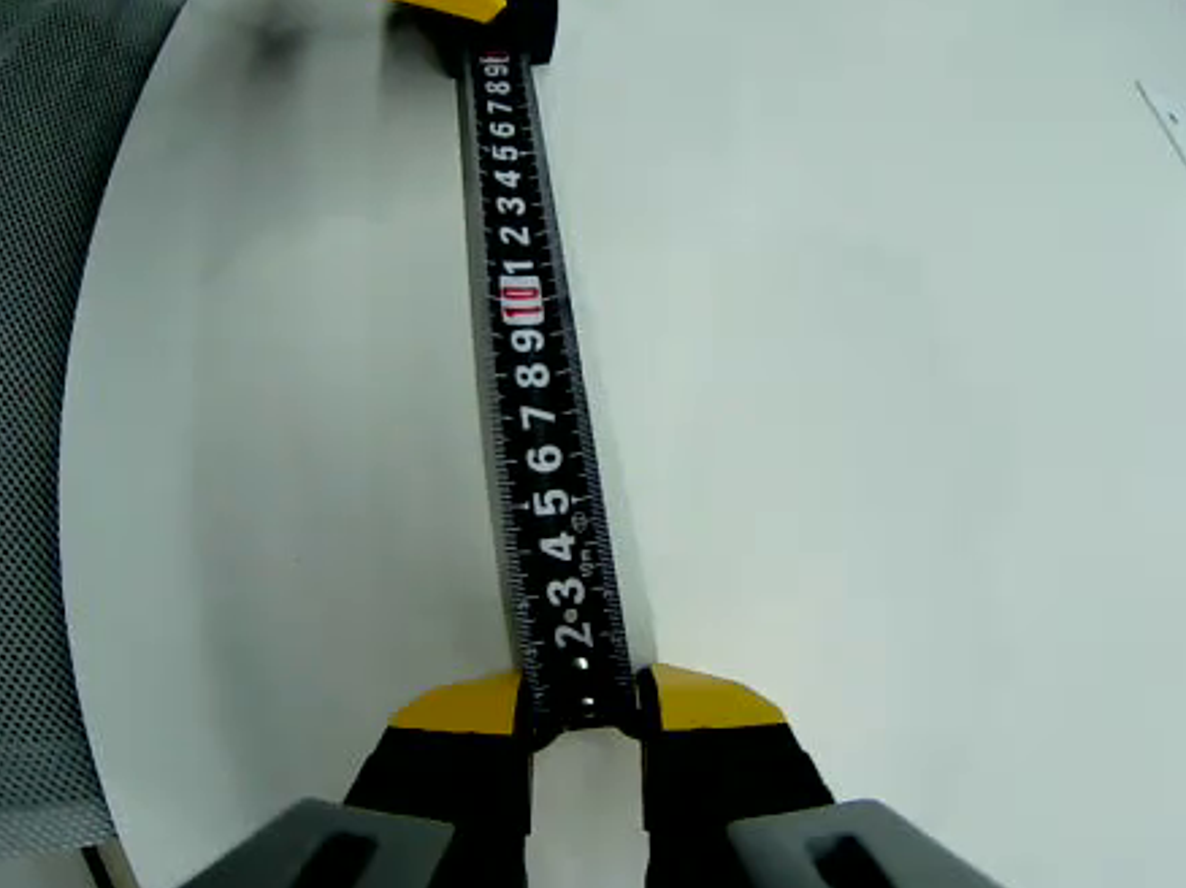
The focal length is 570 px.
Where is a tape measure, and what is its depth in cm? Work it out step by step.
Position in the image: (556, 542)
Edge pixels: (486, 399), (582, 383)
Size in pixels = sqrt((582 - 486)**2 + (399 - 383)**2) = 97 px
True size ~ 2.2 cm
Depth = focal length * true size / size in pixels = 570 * 2.2 / 97 = 12.9 cm
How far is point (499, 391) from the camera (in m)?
0.13
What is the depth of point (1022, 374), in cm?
14.4
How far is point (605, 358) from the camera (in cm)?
14.6
